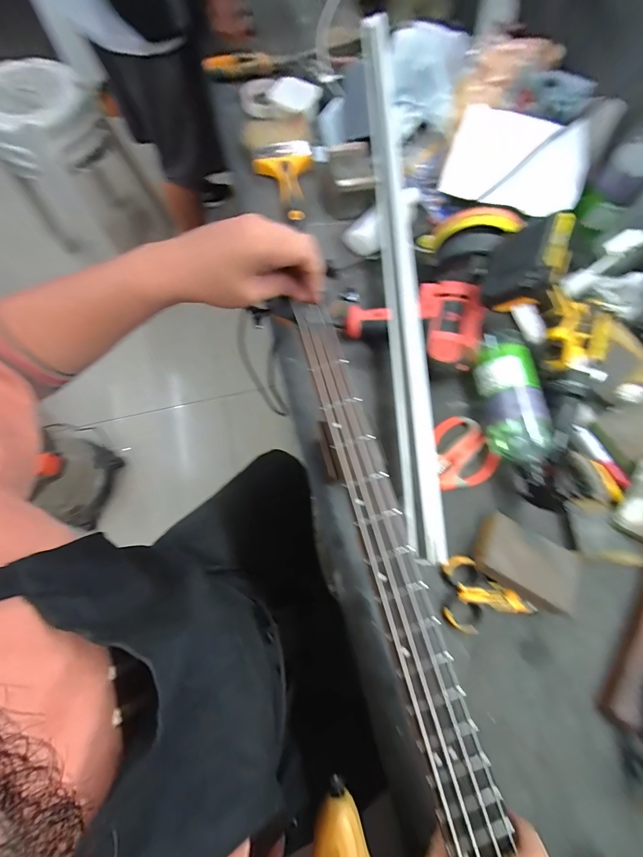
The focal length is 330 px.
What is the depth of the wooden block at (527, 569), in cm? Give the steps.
Endpoints: (477, 537), (578, 591)
Actual size ≈ 13.3 cm
Apparent size = √((578 - 477)² + (591 - 537)²) = 115 px
Depth = focal length × actual size / apparent size = 330 × 13.3 / 115 = 38.2 cm
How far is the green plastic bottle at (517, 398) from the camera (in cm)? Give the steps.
Endpoints: (499, 332), (525, 465)
Actual size ≈ 17.8 cm
Apparent size = √((525 - 499)² + (465 - 332)²) = 136 px
Depth = focal length × actual size / apparent size = 330 × 17.8 / 136 = 43.2 cm
